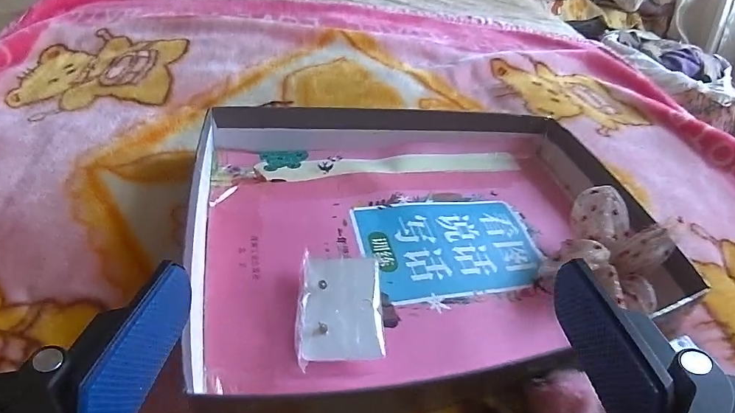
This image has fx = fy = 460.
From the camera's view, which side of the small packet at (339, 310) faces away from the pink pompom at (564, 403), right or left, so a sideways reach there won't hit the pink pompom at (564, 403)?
Left.
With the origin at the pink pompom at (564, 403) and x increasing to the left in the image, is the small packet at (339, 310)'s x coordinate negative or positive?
Positive.
